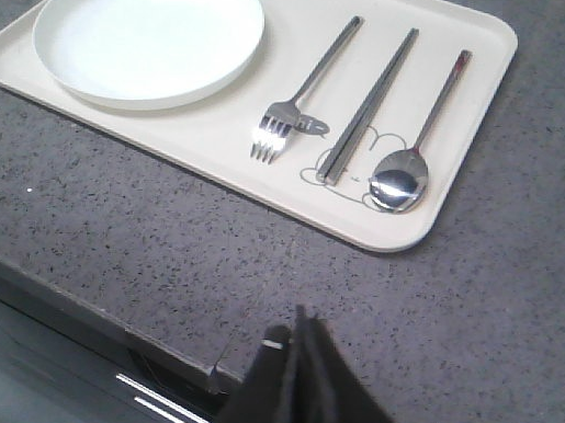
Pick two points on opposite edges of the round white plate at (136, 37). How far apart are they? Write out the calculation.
Actual span ≈ 18.0 cm
Edge pixels: (33, 37), (260, 37)
Apparent span = 260 - 33 = 227 px
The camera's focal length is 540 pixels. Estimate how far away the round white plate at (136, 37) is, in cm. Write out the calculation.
Depth = focal length * actual span / apparent span = 540 * 18.0 / 227 = 42.8 cm
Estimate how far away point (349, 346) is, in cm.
30.9
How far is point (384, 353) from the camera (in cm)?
30.7
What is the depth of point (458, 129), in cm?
40.5
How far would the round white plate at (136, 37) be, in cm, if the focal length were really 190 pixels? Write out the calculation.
Depth = focal length * actual span / apparent span = 190 * 18.0 / 227 = 15.1 cm
